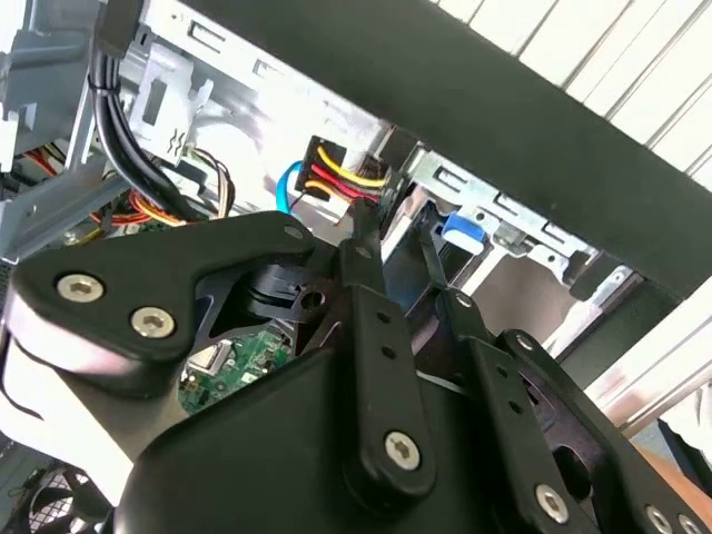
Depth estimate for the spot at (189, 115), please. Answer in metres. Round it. around 0.25 meters
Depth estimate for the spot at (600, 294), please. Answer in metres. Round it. around 0.17 meters
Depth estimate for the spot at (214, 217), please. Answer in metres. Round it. around 0.34 meters
